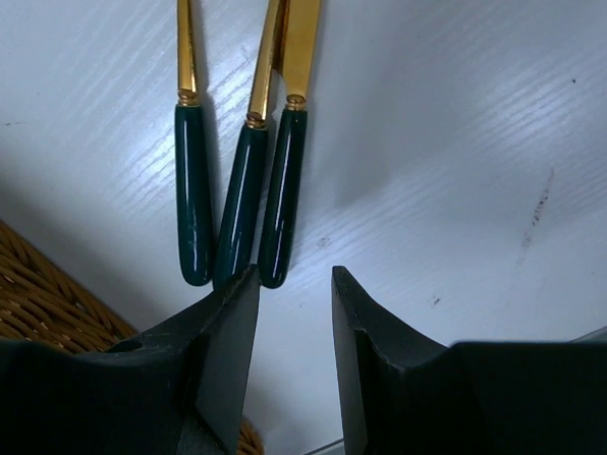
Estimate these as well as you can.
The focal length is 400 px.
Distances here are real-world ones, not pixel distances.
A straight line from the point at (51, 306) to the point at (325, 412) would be 15.7 cm long.
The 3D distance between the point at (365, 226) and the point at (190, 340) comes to 10.5 cm.
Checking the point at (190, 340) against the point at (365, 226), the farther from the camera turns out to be the point at (365, 226).
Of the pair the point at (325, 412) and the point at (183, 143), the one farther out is the point at (325, 412).
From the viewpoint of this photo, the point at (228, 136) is 15.7 cm away.
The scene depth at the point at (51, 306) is 18.7 cm.
